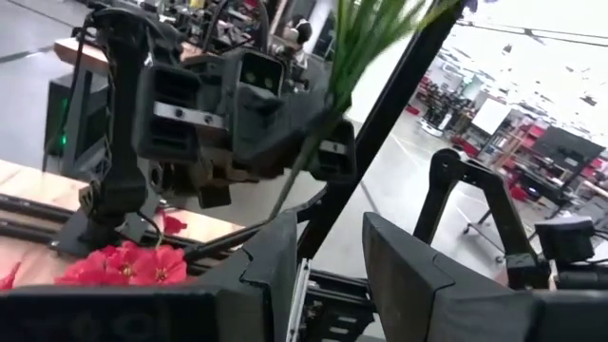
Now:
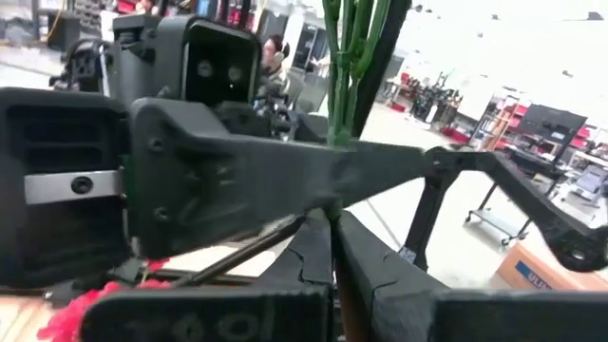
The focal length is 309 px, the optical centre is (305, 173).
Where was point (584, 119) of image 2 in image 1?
[601, 149]
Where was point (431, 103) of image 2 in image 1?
[446, 110]
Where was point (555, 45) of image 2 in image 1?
[582, 69]
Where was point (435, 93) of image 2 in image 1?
[452, 101]
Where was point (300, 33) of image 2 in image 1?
[325, 21]
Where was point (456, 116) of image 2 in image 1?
[469, 127]
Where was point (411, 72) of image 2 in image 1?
[431, 76]
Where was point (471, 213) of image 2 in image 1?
[470, 226]
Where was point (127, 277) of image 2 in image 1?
[133, 238]
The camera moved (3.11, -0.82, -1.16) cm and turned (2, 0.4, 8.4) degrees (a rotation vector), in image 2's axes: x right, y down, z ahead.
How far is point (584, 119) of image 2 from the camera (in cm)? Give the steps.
In image 1: (601, 149)
Lens distortion: small
Corrected for the turn = (601, 149) rotated by (-2, -0.4, -8.4) degrees = (590, 118)
Shift in x = 590 - 584 = 6 px, too small to triangulate
Depth ~ 277.8 cm
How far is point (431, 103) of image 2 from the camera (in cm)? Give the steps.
In image 1: (446, 110)
Lens distortion: small
Corrected for the turn = (446, 110) rotated by (-2, -0.4, -8.4) degrees = (433, 102)
Shift in x = 433 - 431 = 2 px, too small to triangulate
Depth ~ 523.3 cm
